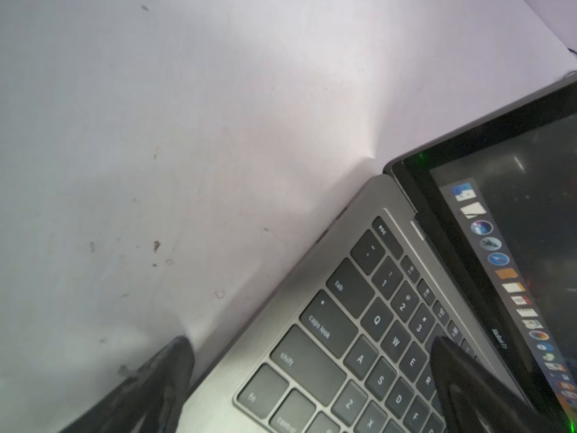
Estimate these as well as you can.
Input: left or right to line up w/ the laptop?
Output: Right.
Input: How far in front of the end effector tip, along its axis, is the laptop (centimeters)?
Output: ~4.3 centimeters.
